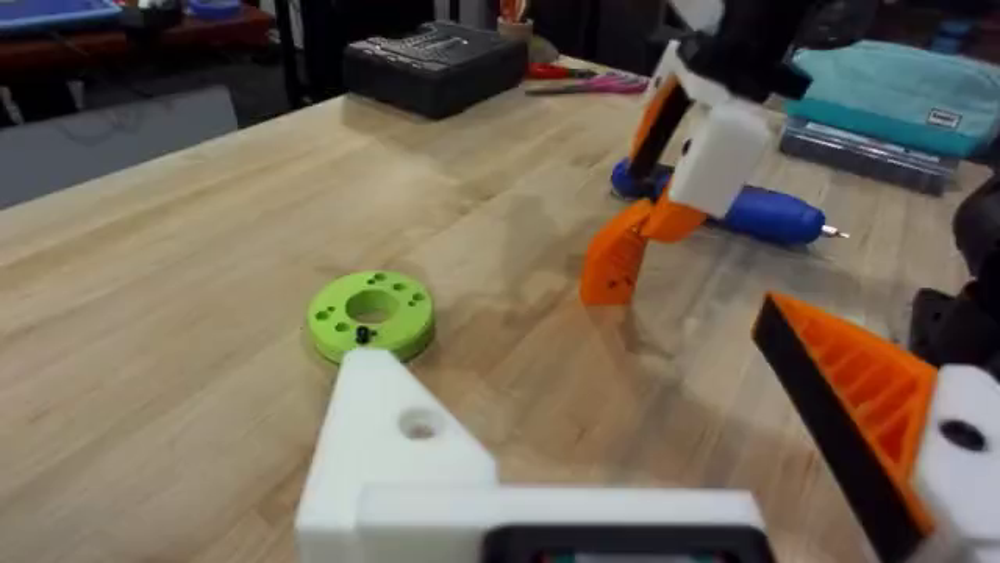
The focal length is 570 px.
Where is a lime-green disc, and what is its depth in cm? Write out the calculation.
Location: (377, 304)
Edges: (308, 317), (431, 314)
Size in the image = √((431 - 308)² + (317 - 314)²) = 123 px
Actual size ≈ 8.5 cm
Depth = focal length × actual size / size in the image = 570 × 8.5 / 123 = 39.4 cm
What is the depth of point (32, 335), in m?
0.39
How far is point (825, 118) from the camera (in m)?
0.71
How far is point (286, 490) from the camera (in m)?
0.31
